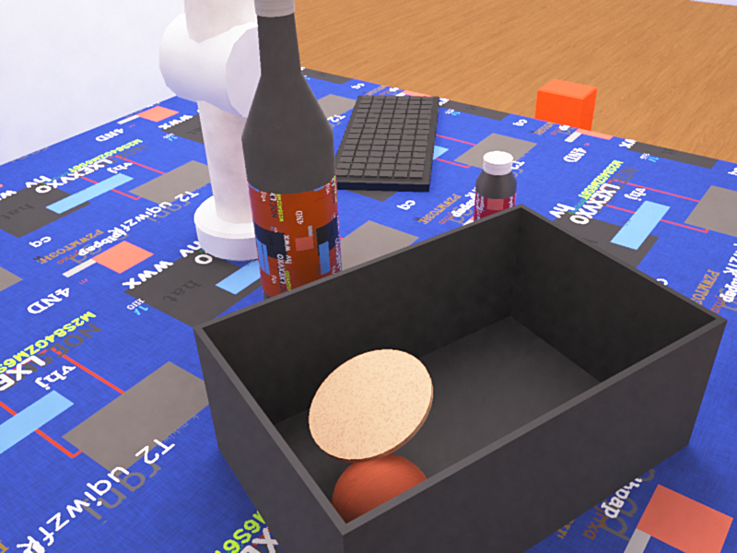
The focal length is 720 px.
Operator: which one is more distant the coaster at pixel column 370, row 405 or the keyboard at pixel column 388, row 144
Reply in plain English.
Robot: Of the pair the coaster at pixel column 370, row 405 and the keyboard at pixel column 388, row 144, the one farther out is the keyboard.
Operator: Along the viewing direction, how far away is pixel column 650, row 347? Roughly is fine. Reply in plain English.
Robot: The camera is separated from pixel column 650, row 347 by 543 mm.
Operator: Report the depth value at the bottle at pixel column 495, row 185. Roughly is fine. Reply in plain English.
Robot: The bottle at pixel column 495, row 185 is at a depth of 761 mm.
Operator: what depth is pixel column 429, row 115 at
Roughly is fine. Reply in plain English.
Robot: The z-distance from the camera to pixel column 429, row 115 is 1064 mm.
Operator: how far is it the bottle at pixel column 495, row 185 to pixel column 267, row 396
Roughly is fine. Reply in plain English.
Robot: Measured point to point, the bottle at pixel column 495, row 185 and pixel column 267, row 396 are 349 mm apart.
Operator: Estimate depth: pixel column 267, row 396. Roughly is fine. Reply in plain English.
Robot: Seen from the camera, pixel column 267, row 396 lies at a depth of 558 mm.
